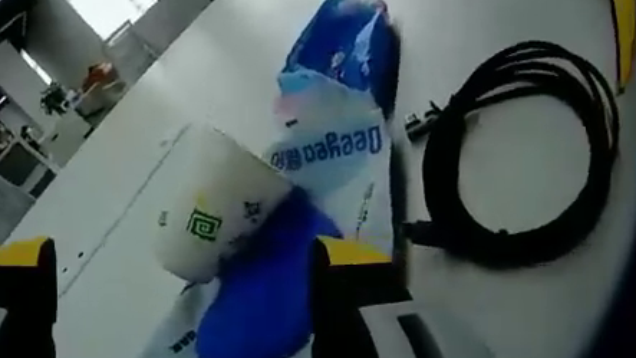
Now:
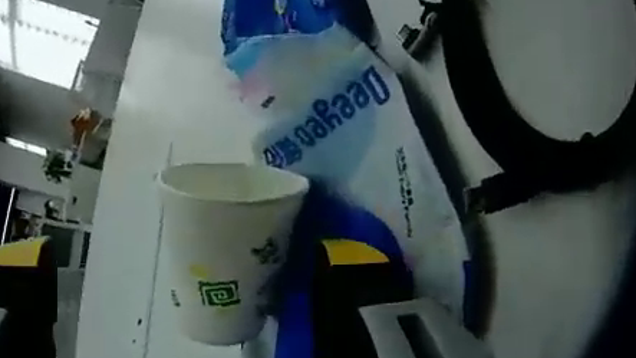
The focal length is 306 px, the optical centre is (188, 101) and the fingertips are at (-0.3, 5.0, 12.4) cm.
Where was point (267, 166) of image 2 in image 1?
[271, 165]
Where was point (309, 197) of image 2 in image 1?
[291, 197]
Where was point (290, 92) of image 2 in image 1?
[313, 121]
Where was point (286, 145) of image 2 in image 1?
[292, 155]
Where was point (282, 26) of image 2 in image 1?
[331, 74]
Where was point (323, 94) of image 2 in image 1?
[337, 130]
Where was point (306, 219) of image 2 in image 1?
[282, 211]
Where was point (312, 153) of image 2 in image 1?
[308, 167]
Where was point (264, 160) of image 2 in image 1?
[270, 160]
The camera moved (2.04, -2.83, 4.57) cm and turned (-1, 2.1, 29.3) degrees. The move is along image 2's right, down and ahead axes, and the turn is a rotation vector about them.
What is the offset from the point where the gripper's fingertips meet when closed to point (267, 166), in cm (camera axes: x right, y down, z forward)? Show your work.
Match in image 1: (271, 165)
Lens distortion: small
Without the rotation = (271, 165) rotated by (1, -2.1, -29.3) degrees = (278, 114)
Disparity in y = 114 − 166 = -52 px
Pixels from centre = 114 − 101 = 13 px
Depth = (focal length × move down − pixels from centre × move ahead) ÷ disparity = (306 × (-2.83) − 13 × 4.57) ÷ (-52) = (-865.98 − 59.41) ÷ (-52) = -925.39 ÷ (-52) = 17.8 cm
Right of the camera ≈ 4.8 cm
Down from the camera ≈ 3.9 cm
Offset = (right, down, depth) − fingertips = (4.8, 3.9, 17.8) − (-0.3, 5.0, 12.4) = (5.1, -1.1, 5.4) cm
Is that point where the fingertips would close? no
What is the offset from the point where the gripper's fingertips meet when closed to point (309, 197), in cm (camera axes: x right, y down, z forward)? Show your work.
Match in image 1: (291, 197)
Lens distortion: too large to triangulate
Estimated depth ≈ 14.0 cm
Right of the camera ≈ 6.1 cm
Down from the camera ≈ 4.8 cm
Offset = (right, down, depth) − fingertips = (6.1, 4.8, 14.0) − (-0.3, 5.0, 12.4) = (6.4, -0.2, 1.6) cm
Is that point where the fingertips would close? no
